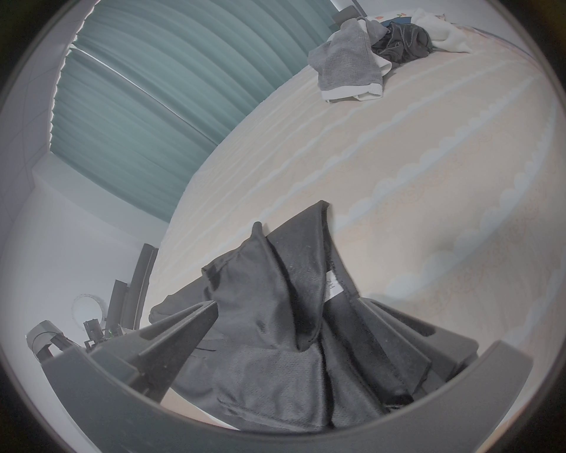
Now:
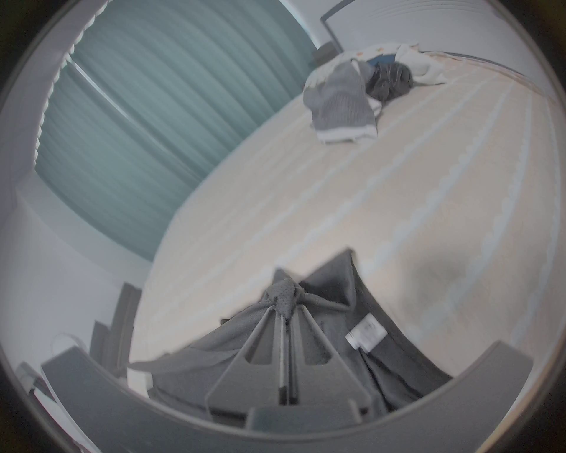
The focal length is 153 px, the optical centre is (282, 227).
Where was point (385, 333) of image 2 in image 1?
[341, 293]
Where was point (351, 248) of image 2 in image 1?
[327, 202]
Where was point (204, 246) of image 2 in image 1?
[209, 205]
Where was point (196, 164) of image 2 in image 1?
[213, 129]
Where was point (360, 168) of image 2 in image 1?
[356, 125]
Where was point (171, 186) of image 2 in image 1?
[188, 151]
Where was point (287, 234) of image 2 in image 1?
[275, 189]
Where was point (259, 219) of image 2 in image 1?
[256, 177]
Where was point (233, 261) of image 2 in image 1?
[229, 216]
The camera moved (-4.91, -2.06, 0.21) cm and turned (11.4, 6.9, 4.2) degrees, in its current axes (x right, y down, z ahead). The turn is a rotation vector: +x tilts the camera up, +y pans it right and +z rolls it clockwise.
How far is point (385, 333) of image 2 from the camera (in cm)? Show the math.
Match in image 1: (341, 293)
Lens distortion: too large to triangulate
Depth ≈ 9.8 cm
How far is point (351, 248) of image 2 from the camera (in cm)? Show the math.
Match in image 1: (327, 202)
Lens distortion: small
Corrected for the turn = (327, 202) rotated by (-11.4, -6.9, -4.2) degrees = (306, 230)
Disparity in x = 306 - 351 = -45 px
Pixels from centre = 306 - 282 = 24 px
Depth = (focal length * move right - pixels from centre * move ahead) / disparity = (153 * (-4.91) - 24 * 0.21) / (-45) = (-751.23 - 5.04) / (-45) = -756.27 / (-45) = 16.8 cm
